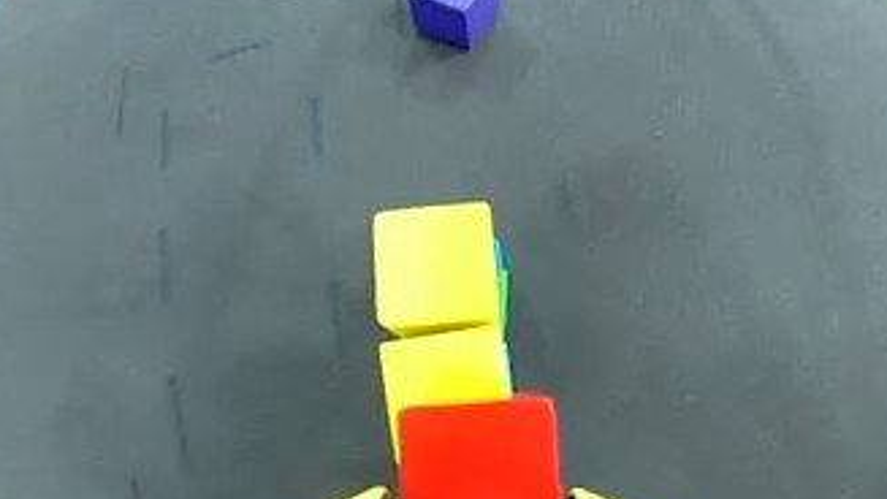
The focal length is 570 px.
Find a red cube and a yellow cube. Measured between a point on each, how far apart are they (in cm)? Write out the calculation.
Red cube: at (478, 470), depth ~ 10.5 cm
Yellow cube: at (435, 261), depth ~ 14.2 cm
Offset across the image ~ 4.2 cm
Depth offset = 14.2 - 10.5 = 3.7 cm
Straight-line distance = sqrt(offset across the image**2 + depth offset**2) = sqrt(4.2**2 + 3.7**2) = 5.6 cm
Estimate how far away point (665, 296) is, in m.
0.226
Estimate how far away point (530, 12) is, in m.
0.257
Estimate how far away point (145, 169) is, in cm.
25.3
